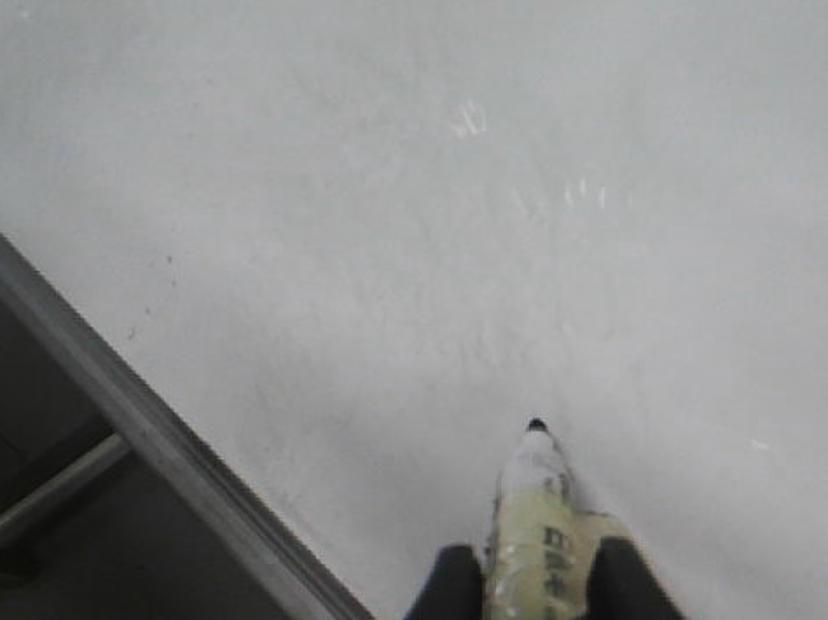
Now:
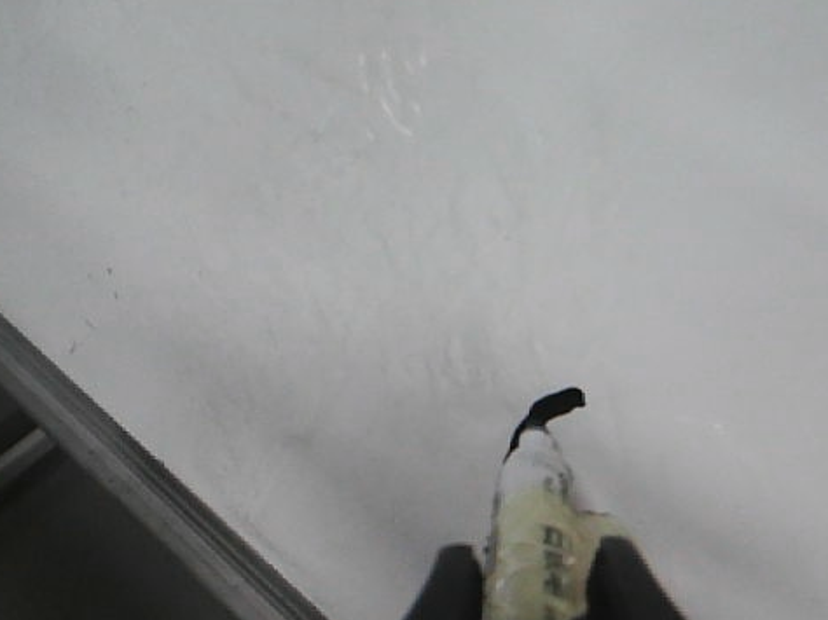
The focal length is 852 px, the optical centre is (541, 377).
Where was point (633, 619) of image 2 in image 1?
on the gripper
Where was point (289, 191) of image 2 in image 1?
[337, 180]
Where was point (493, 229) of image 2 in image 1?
[528, 214]
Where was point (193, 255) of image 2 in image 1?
[246, 244]
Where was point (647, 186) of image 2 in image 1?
[677, 169]
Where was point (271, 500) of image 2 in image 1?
[308, 481]
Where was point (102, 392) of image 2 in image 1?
[156, 375]
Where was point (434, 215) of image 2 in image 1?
[472, 201]
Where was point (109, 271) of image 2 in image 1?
[169, 260]
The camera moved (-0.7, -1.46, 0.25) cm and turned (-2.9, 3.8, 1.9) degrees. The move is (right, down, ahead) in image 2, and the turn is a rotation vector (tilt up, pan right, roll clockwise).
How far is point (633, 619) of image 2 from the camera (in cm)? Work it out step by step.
In image 1: it moves with the camera, so can't triangulate
Depth ≈ 9.0 cm
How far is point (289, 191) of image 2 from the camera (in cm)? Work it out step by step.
In image 1: (337, 180)
Lens distortion: small
With the camera's turn undone = (337, 180) rotated by (2.9, -3.8, -1.9) degrees = (266, 138)
Shift in y = 138 − 191 = -53 px
Pixels from centre = 138 − 377 = -239 px
Depth = (focal length × move down − pixels from centre × move ahead) ÷ shift = (852 × (-1.46) − (-239) × 0.25) ÷ (-53) = (-1243.92 − (-59.75)) ÷ (-53) = -1184.17 ÷ (-53) = 22.3 cm
